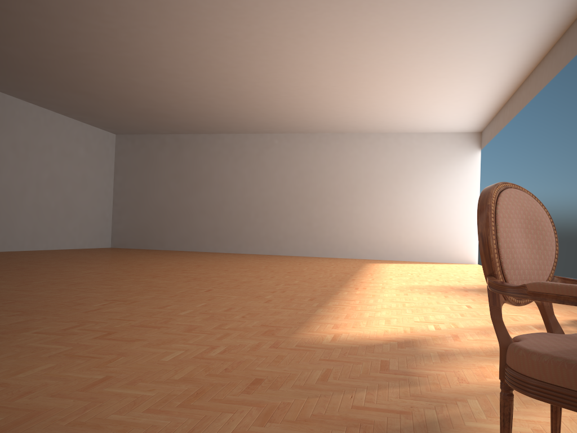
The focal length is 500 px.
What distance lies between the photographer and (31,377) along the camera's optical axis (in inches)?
93.6

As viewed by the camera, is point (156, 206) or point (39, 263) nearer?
point (39, 263)

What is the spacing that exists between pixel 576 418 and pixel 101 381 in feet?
6.89

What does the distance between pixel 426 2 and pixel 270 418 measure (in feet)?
21.6

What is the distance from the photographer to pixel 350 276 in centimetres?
891

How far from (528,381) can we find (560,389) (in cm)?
9

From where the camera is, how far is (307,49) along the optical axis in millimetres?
8860

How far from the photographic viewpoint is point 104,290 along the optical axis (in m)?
5.71

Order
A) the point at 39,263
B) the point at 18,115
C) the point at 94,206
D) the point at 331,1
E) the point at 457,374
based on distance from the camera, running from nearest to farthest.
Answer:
the point at 457,374
the point at 331,1
the point at 39,263
the point at 18,115
the point at 94,206

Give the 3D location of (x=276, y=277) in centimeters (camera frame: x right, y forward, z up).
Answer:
(-20, 825, -90)

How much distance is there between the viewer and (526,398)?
7.65 ft

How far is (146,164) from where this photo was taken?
1741cm

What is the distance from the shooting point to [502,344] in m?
1.52

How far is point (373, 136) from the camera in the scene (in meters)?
15.8

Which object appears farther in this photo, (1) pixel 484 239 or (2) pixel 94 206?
(2) pixel 94 206

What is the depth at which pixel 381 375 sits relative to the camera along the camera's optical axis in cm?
262

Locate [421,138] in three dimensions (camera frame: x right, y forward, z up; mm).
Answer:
(4134, 15500, 2592)

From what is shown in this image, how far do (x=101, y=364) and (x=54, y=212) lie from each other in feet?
44.0

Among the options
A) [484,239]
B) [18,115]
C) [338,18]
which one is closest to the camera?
[484,239]

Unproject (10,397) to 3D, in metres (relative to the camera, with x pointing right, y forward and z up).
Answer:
(-1.16, 2.09, -0.73)

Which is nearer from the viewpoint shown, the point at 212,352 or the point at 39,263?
the point at 212,352

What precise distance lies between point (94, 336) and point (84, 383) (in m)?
1.05

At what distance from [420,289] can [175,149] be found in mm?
12134
